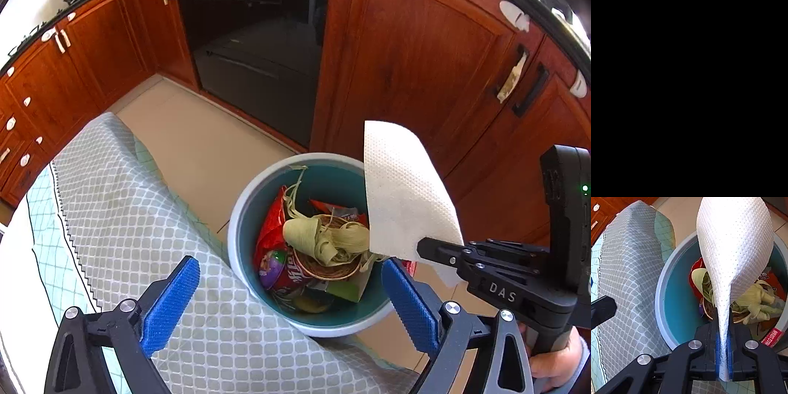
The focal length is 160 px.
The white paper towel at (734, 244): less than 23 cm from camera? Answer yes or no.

yes

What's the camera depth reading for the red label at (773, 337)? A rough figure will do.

about 16 cm

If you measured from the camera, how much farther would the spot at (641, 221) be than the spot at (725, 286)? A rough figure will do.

about 36 cm

